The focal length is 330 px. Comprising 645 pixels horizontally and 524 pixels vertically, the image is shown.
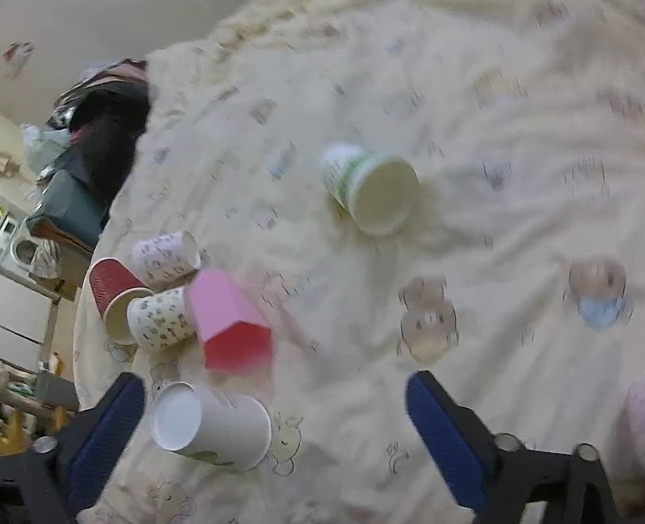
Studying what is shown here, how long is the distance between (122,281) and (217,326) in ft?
0.67

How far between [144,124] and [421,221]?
1.15 m

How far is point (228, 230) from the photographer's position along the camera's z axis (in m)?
0.41

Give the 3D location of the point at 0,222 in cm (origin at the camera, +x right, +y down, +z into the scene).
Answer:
(-281.7, -42.9, 185.8)

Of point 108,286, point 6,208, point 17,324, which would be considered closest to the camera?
point 108,286

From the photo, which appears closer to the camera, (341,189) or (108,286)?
(341,189)

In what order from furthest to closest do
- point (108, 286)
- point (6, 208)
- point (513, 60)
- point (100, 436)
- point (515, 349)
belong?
1. point (6, 208)
2. point (108, 286)
3. point (513, 60)
4. point (515, 349)
5. point (100, 436)

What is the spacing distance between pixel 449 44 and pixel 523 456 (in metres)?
0.48

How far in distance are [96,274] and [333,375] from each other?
367 millimetres

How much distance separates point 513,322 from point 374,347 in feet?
0.36

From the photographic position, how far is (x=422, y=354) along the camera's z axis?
0.22m

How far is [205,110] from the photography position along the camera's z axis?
66.3cm

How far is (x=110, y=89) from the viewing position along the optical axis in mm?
926

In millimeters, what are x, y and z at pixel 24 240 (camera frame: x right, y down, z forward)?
(-2596, -244, 2021)

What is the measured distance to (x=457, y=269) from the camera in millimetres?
242

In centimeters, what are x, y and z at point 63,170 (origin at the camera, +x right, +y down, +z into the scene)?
(-62.8, -24.3, 60.7)

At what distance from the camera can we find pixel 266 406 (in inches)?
10.11

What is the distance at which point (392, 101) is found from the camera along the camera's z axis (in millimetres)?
361

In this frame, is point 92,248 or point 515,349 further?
point 92,248

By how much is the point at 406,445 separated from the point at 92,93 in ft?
4.59

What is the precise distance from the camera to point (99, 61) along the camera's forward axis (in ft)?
3.72

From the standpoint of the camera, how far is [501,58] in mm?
304

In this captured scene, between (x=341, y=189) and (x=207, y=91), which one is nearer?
(x=341, y=189)
